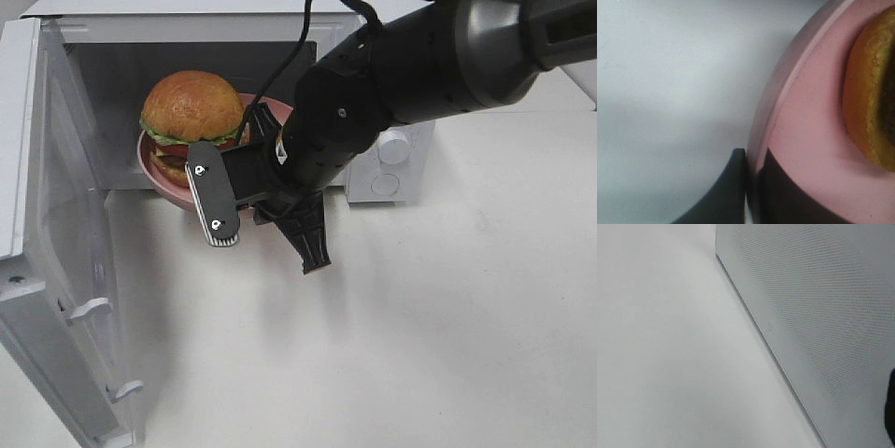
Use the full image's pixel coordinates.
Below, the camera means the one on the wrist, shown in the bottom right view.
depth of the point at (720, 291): 507mm
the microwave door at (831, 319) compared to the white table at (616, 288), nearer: The microwave door
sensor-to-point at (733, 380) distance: 423mm
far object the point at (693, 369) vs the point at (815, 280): The point at (693, 369)
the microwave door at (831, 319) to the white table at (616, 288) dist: 306mm
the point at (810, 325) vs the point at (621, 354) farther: The point at (621, 354)
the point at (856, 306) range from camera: 276mm
